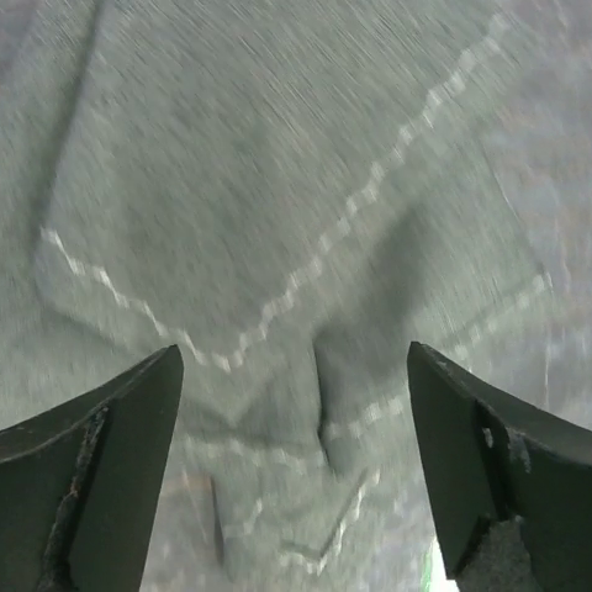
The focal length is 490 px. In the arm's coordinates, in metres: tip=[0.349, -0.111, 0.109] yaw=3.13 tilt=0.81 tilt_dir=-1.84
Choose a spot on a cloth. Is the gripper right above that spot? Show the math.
Cloth: at (252, 184)
Where the gripper would land: (246, 315)
Gap right in the picture ≈ 0.003 m
Gap up in the picture ≈ 0.065 m
Picture right, in the arm's axes = (cos(yaw), sin(yaw)) = (cos(3.13), sin(3.13)) = (-1.000, 0.012)
Picture up, in the arm's axes = (-sin(yaw), cos(yaw)) = (-0.012, -1.000)
Move = gap right × picture right + gap up × picture up = 0.003 × (-1.000, 0.012) + 0.065 × (-0.012, -1.000) = (-0.004, -0.065) m
Target = tip + move = (0.349, -0.111) + (-0.004, -0.065) = (0.345, -0.176) m
Distance to move = √((-0.004)² + (-0.065)²) = 0.065 m
Lined up (within 0.02 m)? 0.065 ≥ 0.02, so no
